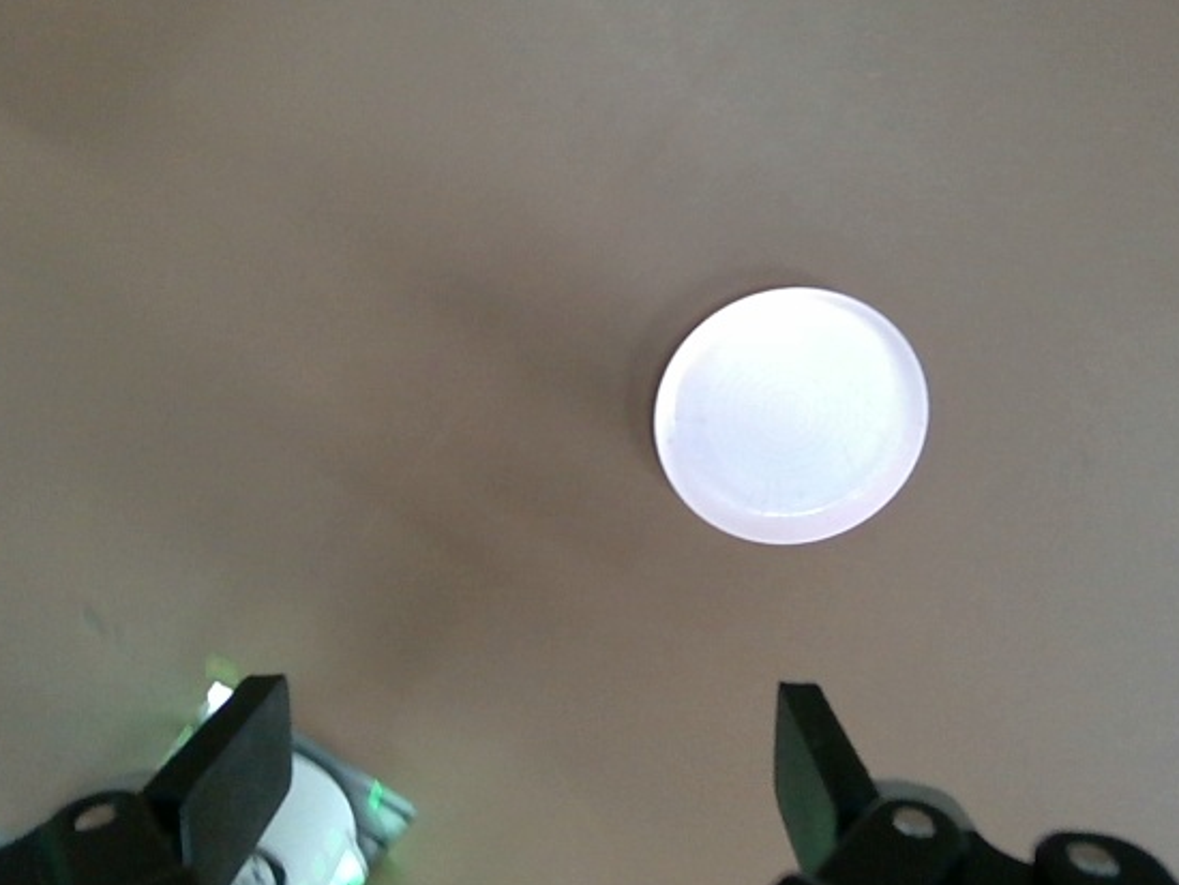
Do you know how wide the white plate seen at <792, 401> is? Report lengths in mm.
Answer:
185
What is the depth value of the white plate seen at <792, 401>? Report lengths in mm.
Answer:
578
